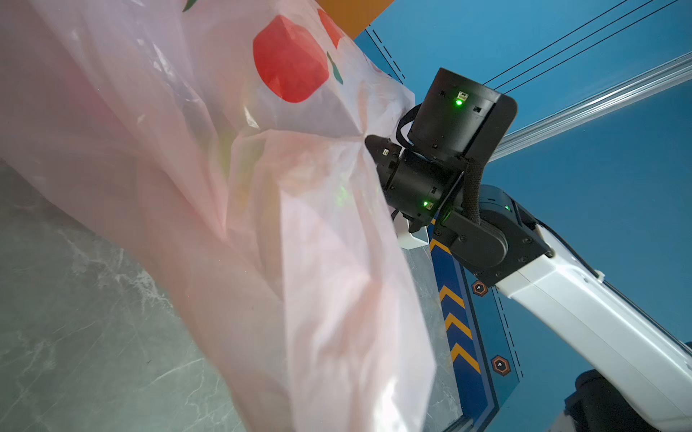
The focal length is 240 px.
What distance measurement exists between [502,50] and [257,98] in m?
0.70

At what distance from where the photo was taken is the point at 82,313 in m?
0.19

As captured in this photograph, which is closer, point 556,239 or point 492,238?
point 492,238

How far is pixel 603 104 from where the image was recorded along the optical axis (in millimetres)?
671

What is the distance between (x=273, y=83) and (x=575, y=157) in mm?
952

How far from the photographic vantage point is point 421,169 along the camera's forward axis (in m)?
0.22

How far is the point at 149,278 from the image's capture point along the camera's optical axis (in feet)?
0.74

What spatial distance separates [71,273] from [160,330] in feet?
0.26

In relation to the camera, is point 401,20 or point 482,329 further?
point 482,329

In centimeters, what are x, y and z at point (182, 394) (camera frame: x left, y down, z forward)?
(14.2, 15.6, 22.1)

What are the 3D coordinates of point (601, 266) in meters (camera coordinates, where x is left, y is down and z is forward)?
(-0.671, 0.130, 0.617)

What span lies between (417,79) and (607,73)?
19.14 inches

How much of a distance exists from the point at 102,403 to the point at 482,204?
34.0cm

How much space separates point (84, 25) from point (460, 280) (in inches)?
36.13

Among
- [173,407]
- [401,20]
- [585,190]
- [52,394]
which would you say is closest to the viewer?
[52,394]

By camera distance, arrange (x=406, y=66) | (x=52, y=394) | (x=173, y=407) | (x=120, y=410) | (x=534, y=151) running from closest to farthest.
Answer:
(x=52, y=394), (x=120, y=410), (x=173, y=407), (x=406, y=66), (x=534, y=151)

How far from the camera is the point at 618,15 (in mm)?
512

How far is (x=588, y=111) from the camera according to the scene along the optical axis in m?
0.69

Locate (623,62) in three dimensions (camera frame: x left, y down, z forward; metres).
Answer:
(-0.705, -0.344, 0.597)

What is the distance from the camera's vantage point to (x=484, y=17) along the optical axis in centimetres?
51.1

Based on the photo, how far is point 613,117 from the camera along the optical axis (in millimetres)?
680

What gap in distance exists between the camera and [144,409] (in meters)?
0.20
